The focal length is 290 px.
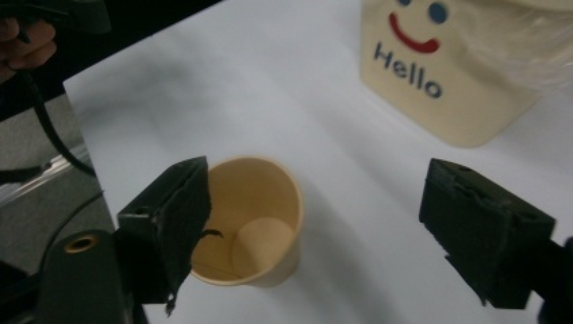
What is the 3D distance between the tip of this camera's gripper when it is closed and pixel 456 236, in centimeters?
5.2

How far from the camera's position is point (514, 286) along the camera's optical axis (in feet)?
0.220

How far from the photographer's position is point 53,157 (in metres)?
1.184

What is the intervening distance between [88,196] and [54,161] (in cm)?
25.8

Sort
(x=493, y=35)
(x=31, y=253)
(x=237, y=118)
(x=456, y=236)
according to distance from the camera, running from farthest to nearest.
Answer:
(x=31, y=253)
(x=237, y=118)
(x=493, y=35)
(x=456, y=236)

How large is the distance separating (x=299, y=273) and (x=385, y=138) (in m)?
0.141

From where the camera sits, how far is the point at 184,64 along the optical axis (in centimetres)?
36.8

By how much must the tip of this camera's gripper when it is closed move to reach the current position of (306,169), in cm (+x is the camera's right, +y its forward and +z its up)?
(0.9, 15.1, 0.0)

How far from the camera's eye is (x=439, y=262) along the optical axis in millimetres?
208

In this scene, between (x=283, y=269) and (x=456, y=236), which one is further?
(x=283, y=269)

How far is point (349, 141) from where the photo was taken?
0.891 ft

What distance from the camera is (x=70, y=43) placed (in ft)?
1.461

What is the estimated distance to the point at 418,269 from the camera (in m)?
0.207

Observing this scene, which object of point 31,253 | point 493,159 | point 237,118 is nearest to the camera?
point 493,159

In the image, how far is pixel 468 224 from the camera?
74 mm

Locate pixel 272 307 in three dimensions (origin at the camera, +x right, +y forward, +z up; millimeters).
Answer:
(-10, 209, -104)

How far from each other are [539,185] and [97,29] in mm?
345

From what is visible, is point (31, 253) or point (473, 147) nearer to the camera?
point (473, 147)

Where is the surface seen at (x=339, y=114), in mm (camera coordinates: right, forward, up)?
(53, 290, 47)

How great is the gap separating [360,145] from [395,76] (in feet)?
0.218

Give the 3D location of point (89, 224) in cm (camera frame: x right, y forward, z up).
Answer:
(-64.2, 95.4, -20.7)

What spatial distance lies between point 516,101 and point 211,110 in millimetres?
268

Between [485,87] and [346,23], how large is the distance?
21.7 cm

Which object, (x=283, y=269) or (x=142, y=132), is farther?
(x=142, y=132)

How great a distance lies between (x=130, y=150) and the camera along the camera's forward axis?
1.003 feet

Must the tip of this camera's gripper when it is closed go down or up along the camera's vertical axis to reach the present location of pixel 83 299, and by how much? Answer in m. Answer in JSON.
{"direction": "down", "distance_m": 0.016}

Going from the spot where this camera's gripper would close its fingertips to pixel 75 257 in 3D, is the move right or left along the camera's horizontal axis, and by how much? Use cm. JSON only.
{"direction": "left", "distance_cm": 5.1}
